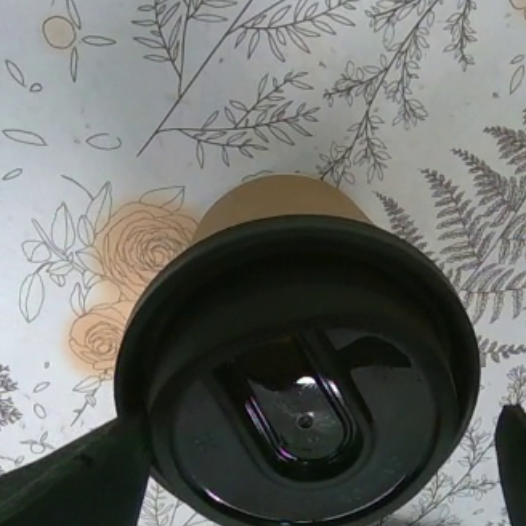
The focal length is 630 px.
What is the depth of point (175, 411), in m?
0.135
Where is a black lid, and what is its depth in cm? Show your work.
Position in the image: (299, 360)
Edge pixels: (155, 455), (451, 289)
Span in the image = √((451 − 155)² + (455 − 289)²) = 339 px
Real span ≈ 7.6 cm
Distance from the camera = focal length × real span / span in the image = 630 × 7.6 / 339 = 14.1 cm
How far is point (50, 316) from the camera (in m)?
0.235
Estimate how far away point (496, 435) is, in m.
0.148
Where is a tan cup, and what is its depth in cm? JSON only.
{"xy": [284, 193], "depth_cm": 20.1}
